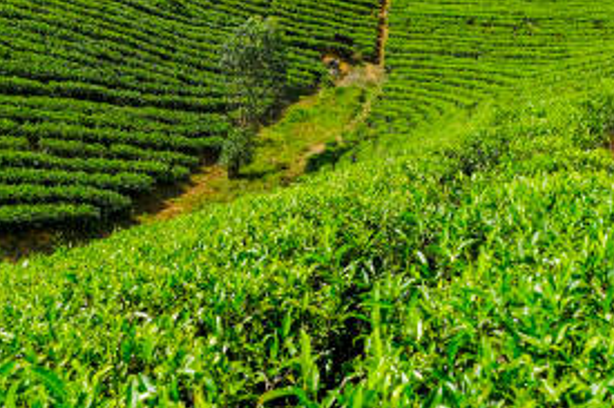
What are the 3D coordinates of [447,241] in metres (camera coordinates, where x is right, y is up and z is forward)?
(1.41, -0.34, 5.92)

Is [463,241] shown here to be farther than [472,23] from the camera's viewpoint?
No

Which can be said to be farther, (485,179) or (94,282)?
(485,179)

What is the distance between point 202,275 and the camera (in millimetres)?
5183

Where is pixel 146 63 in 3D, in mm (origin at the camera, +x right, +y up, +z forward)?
(-9492, 8337, 31372)

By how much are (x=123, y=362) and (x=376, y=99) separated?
33.3 m

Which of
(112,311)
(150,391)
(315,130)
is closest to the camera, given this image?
(150,391)

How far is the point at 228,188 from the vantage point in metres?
26.7

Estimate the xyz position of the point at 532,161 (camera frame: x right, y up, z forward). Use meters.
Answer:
(3.69, 0.77, 9.50)

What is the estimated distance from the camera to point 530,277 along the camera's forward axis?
176 inches

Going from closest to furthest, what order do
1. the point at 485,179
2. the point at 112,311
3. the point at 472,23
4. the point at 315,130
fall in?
the point at 112,311 → the point at 485,179 → the point at 315,130 → the point at 472,23

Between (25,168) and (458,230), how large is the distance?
21360 millimetres

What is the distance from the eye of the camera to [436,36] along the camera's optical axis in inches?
1695

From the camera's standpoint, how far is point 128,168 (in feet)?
81.4

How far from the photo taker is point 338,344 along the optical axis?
4875mm

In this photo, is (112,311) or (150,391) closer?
(150,391)

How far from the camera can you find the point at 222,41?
36.4 metres

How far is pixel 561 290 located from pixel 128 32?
33391 millimetres

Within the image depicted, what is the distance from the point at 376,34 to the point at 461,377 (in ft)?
139

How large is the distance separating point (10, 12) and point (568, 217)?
107 feet

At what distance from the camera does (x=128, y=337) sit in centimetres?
414

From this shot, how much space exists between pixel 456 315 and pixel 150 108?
27.2 m

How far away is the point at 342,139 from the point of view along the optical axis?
3128 centimetres
